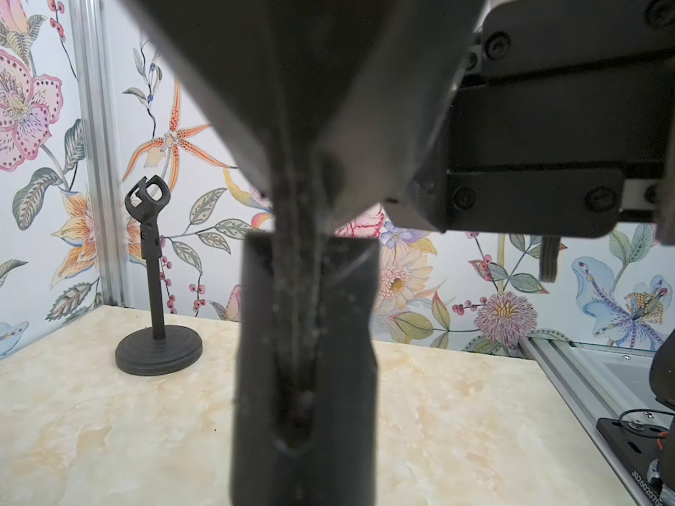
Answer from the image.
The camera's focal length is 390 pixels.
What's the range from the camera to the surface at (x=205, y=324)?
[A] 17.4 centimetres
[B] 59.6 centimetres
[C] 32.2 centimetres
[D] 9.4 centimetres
B
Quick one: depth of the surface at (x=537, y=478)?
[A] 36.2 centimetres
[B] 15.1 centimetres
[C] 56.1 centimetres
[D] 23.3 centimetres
A
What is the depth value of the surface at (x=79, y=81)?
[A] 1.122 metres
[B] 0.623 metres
B
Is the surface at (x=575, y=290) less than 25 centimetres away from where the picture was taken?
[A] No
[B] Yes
A
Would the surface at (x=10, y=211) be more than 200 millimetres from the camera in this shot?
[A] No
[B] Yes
B
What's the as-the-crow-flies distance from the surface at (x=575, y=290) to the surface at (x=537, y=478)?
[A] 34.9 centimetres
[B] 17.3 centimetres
A
